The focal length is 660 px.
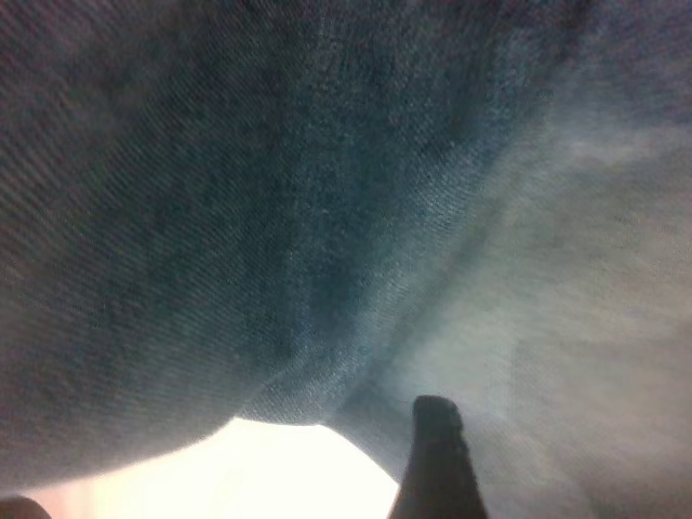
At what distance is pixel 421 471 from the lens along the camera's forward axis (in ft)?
0.314

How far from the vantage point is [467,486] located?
0.093 metres
